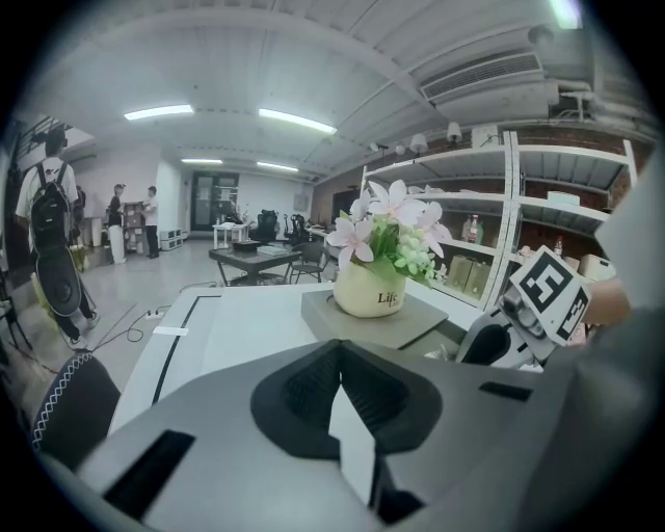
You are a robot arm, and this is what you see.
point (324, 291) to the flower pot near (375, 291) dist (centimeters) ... 12.1
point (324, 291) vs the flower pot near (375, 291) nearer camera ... flower pot near (375, 291)
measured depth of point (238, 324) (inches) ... 9.6
